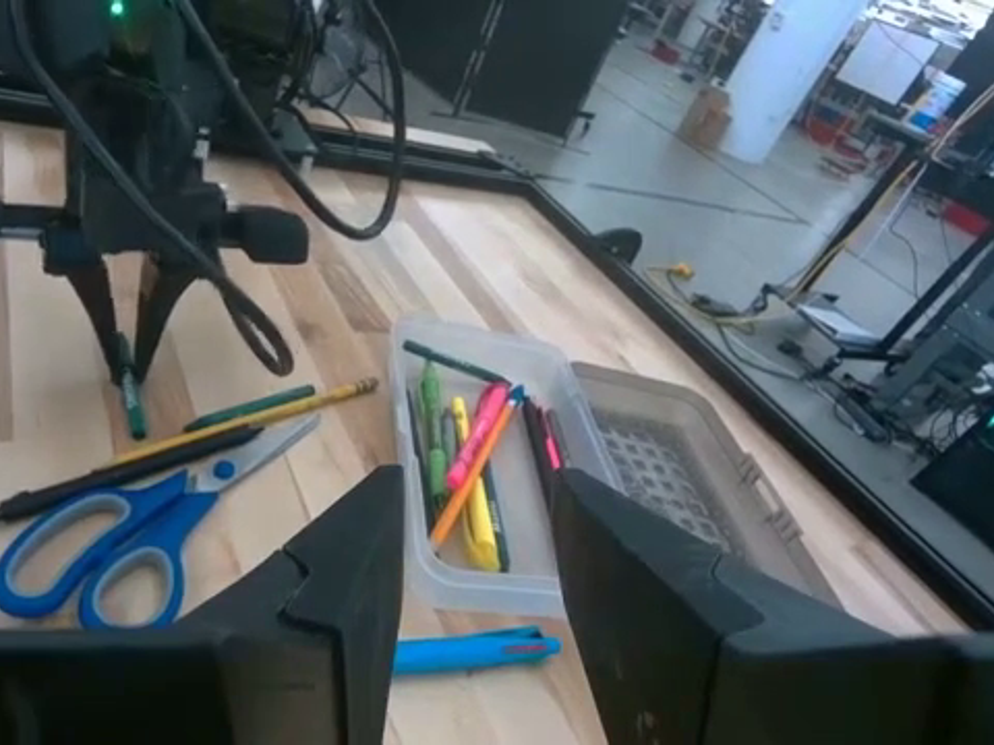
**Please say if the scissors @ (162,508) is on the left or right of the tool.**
left

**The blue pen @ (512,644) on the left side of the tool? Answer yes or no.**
no

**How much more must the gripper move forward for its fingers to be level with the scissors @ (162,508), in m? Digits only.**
0.178

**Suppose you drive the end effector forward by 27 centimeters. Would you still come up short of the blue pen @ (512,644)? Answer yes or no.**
no

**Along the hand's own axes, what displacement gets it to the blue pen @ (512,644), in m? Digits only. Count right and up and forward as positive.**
(0.035, -0.178, 0.160)

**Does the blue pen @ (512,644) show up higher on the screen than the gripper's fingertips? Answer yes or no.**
no

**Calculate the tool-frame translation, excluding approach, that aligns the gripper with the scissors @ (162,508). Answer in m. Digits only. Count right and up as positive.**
(-0.130, -0.113)

